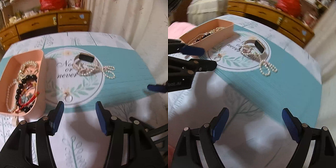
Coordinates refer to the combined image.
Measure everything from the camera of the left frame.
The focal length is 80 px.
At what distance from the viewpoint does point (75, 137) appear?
13.1 centimetres

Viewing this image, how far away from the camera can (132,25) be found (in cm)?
29.4

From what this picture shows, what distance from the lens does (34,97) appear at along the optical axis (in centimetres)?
12.3

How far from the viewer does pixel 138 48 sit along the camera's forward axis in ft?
0.99

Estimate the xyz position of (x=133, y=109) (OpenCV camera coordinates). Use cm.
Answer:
(12.9, 6.8, 17.0)

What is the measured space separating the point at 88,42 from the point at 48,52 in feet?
0.54

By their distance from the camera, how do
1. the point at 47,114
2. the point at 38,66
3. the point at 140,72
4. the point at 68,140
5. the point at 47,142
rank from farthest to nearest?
the point at 140,72
the point at 38,66
the point at 47,114
the point at 68,140
the point at 47,142

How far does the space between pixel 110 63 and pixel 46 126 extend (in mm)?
244

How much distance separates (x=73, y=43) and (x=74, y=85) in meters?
0.19

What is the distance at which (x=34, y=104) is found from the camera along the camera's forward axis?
0.11 m

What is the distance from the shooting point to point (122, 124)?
0.07 metres

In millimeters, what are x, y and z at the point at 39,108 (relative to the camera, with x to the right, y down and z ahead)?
(-82, 46, 126)

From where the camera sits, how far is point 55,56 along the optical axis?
0.23 metres

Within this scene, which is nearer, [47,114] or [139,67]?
[47,114]

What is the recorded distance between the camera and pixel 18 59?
183mm

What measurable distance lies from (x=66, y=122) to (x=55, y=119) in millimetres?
77

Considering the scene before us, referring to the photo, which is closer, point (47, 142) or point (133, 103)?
point (47, 142)
